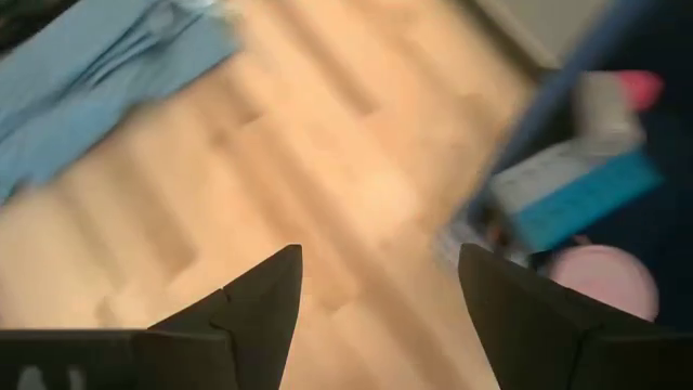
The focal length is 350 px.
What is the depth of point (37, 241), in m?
0.430
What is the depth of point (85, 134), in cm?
43.6
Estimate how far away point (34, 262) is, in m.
0.425
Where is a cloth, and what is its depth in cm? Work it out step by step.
Pixel: (116, 54)
Edges: (51, 23), (118, 120)
Apparent size = √((118 − 51)² + (120 − 23)²) = 118 px
Real size ≈ 15.1 cm
Distance from the camera = focal length × real size / apparent size = 350 × 15.1 / 118 = 44.8 cm
